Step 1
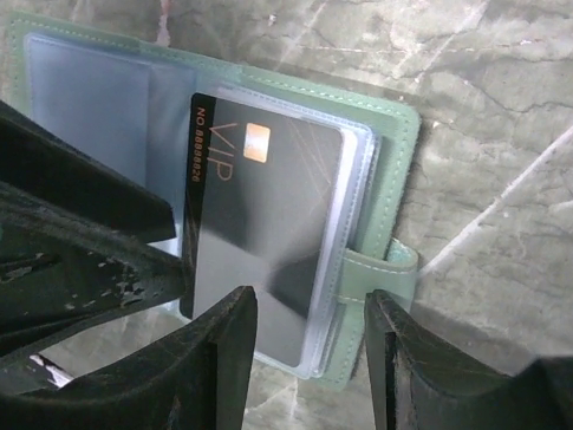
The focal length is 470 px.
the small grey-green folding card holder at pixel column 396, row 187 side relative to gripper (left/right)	Right
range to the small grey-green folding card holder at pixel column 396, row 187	5.7 in
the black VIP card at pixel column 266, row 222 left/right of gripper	Left
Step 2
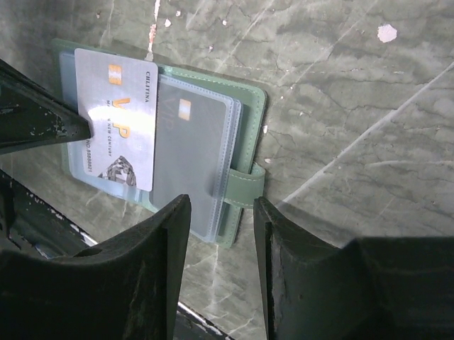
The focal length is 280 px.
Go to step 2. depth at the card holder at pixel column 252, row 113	5.8 in
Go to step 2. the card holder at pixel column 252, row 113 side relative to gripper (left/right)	Right
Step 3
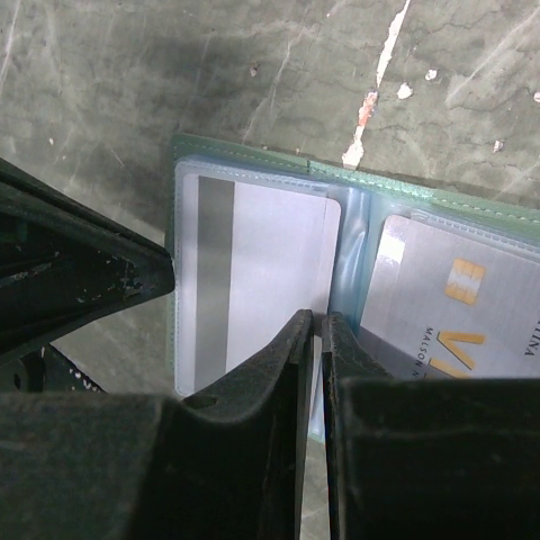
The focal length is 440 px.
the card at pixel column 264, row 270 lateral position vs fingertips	0.8 in left
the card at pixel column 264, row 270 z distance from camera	5.9 in
